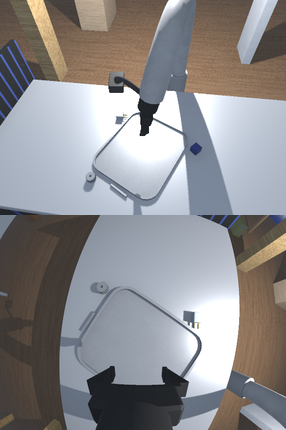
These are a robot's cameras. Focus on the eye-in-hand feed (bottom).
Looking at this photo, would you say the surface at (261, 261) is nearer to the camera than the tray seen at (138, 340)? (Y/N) N
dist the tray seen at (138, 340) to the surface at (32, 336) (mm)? Roughly 1340 mm in a straight line.
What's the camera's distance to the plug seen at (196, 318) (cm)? About 29.6 cm from the camera.
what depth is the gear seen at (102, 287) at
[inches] Roughly 11.7 in from the viewpoint.
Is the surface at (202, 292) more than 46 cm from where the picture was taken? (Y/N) N
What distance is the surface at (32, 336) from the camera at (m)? Around 0.916 m.
